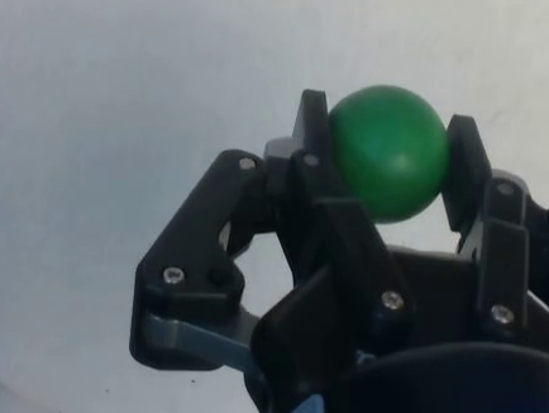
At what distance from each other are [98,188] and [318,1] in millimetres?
186

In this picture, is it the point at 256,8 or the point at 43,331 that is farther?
the point at 43,331

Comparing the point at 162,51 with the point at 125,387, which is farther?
the point at 125,387

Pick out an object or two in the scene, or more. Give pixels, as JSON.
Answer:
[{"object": "ball", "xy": [387, 151]}]

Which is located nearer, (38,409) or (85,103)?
(85,103)

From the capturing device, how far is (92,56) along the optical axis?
0.45m

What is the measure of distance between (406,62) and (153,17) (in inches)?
5.61

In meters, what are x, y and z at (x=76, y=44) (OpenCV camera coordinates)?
(-0.112, -0.091, 0.446)

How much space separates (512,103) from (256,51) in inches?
5.87

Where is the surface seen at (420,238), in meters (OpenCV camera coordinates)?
(0.095, 0.021, 0.498)

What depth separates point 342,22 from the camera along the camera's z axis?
42.5 centimetres

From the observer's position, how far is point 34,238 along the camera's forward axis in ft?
1.73

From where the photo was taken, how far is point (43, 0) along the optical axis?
0.43m

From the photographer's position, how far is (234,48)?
0.44 meters

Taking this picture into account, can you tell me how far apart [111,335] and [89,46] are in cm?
22.3

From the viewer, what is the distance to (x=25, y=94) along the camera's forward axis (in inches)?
18.36

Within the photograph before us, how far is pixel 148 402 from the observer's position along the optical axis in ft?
1.99

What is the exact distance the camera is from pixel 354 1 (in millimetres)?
418
